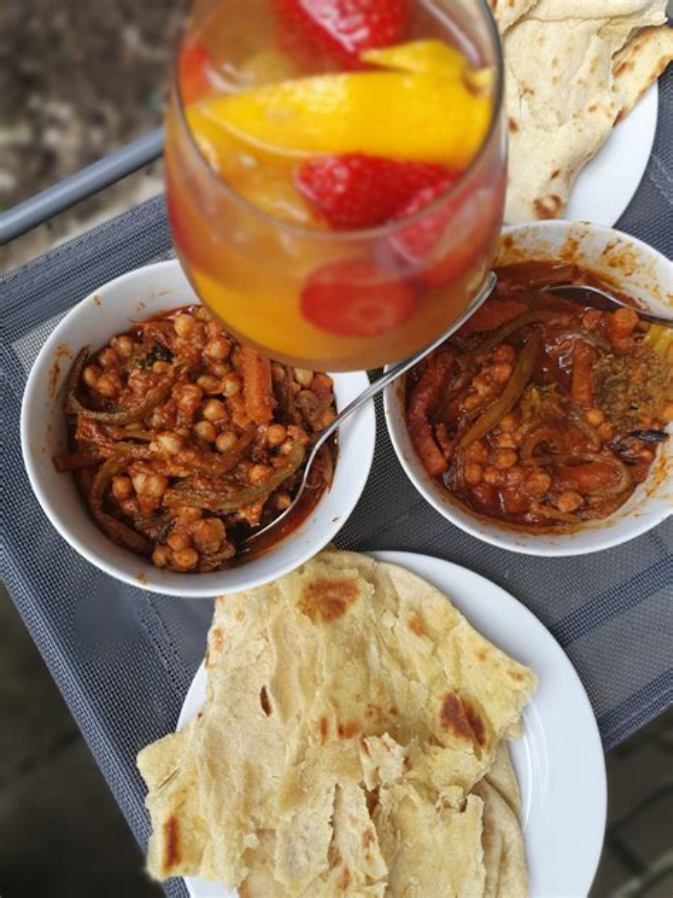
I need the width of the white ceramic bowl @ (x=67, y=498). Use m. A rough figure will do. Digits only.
0.14
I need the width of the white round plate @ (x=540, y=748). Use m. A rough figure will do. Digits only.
0.19
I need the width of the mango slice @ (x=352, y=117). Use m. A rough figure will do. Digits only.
0.02
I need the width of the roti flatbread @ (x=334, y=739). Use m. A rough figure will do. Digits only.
0.17
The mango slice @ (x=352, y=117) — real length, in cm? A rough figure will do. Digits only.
9
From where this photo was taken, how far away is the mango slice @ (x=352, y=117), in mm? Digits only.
423
